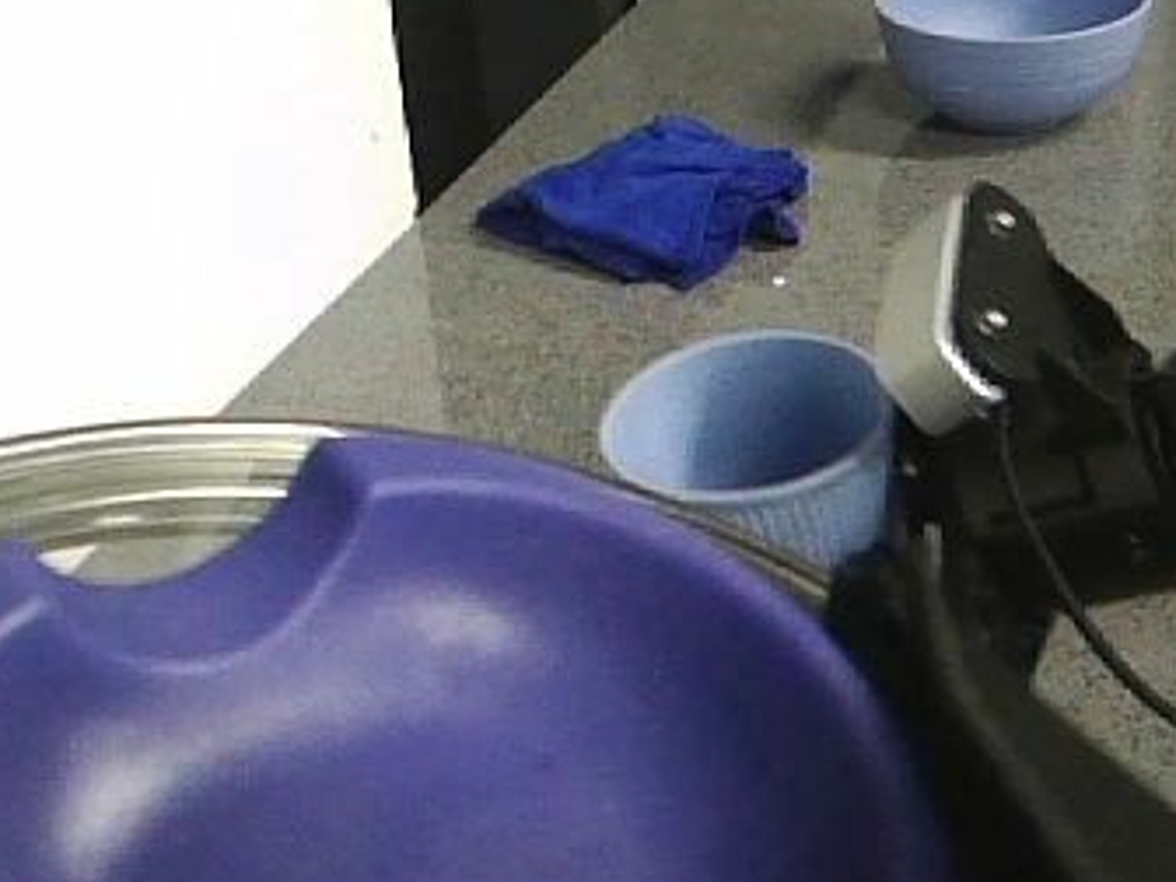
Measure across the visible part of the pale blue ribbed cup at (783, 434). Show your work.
Physical size: about 8.2 cm
Edges: (645, 368), (888, 484)
Size in the image = sqrt((888 - 645)^2 + (484 - 368)^2) = 269 px
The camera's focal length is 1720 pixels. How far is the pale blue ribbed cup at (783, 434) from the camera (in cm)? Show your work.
Distance = focal length * physical size / size in the image = 1720 * 8.2 / 269 = 52.4 cm
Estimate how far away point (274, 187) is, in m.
0.84
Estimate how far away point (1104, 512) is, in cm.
44.8
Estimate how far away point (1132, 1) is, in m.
0.97
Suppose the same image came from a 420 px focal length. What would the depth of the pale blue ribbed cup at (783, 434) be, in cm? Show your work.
Distance = focal length * physical size / size in the image = 420 * 8.2 / 269 = 12.8 cm
